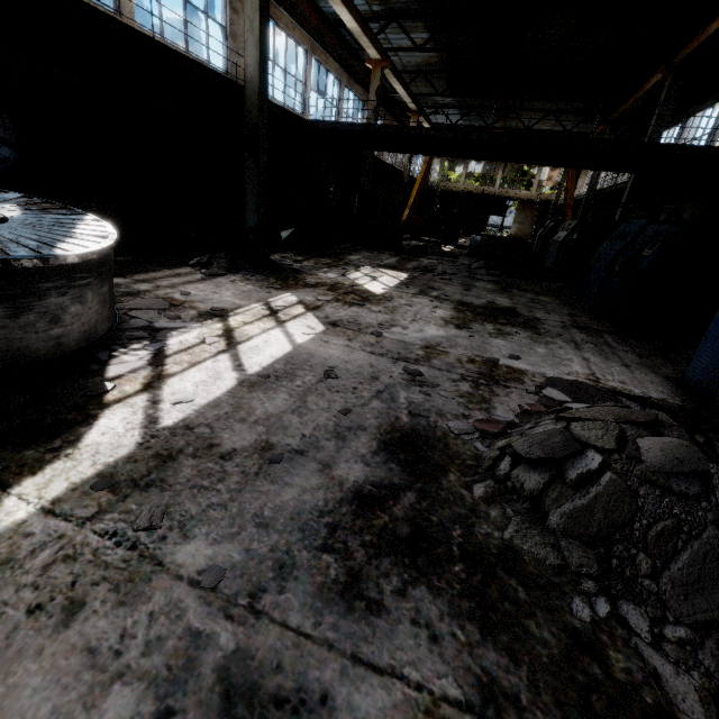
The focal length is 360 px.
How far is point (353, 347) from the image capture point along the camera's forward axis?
4.00 m

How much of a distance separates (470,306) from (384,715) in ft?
20.1

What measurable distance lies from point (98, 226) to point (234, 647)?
3.77m

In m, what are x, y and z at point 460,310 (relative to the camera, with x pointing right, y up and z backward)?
(1.72, 0.84, -6.16)

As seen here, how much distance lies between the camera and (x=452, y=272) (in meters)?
9.77

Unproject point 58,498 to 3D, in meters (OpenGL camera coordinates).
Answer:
(-1.46, -0.67, -1.74)

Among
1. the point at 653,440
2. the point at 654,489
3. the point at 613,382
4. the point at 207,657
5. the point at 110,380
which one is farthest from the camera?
the point at 613,382

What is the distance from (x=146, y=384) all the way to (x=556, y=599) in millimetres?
2913

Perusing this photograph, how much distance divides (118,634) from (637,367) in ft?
18.0

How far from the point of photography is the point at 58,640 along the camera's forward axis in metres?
1.22

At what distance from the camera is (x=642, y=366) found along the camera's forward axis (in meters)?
4.58

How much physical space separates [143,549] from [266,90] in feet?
39.6

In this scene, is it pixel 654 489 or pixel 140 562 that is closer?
pixel 140 562

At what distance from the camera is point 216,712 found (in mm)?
1103

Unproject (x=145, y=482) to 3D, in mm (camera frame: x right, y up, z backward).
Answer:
(-1128, -649, -1896)

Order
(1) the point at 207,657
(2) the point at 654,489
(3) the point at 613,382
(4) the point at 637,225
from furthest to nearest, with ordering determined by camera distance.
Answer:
(4) the point at 637,225 → (3) the point at 613,382 → (2) the point at 654,489 → (1) the point at 207,657

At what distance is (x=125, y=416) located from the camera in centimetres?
239

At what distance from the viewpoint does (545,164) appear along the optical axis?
593 inches

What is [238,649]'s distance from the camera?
1.26 meters

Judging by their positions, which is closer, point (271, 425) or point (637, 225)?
point (271, 425)

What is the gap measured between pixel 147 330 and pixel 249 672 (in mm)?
3406

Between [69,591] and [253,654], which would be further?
[69,591]

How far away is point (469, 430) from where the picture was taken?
2682 mm
